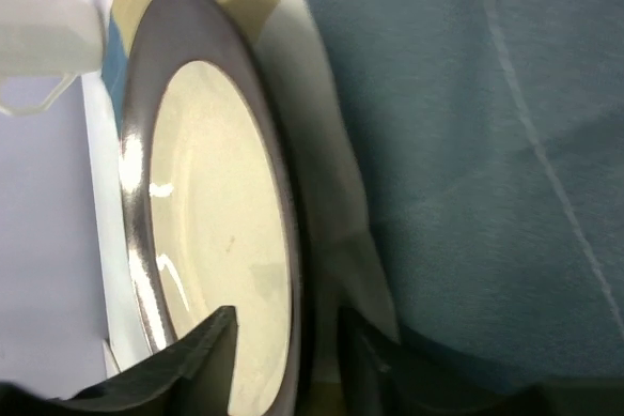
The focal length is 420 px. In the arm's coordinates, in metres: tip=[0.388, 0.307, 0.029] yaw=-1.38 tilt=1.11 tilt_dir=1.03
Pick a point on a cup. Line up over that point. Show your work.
Cup: pixel (13, 37)
Going straight down, the gripper lands at: (319, 306)
Gap right in the image ≈ -0.341 m
Gap up in the image ≈ 0.162 m
Image right, in the arm's axes = (cos(yaw), sin(yaw)) = (cos(-1.38), sin(-1.38)) = (0.190, -0.982)
Image up, in the arm's axes = (-sin(yaw), cos(yaw)) = (0.982, 0.190)
Move = gap right × image right + gap up × image up = -0.341 × (0.190, -0.982) + 0.162 × (0.982, 0.190) = (0.094, 0.366) m
Target = tip + move = (0.388, 0.307) + (0.094, 0.366) = (0.482, 0.673) m
Distance to move = √(0.094² + 0.366²) = 0.378 m
Already lined up (within 0.02 m)? 0.378 ≥ 0.02, so no
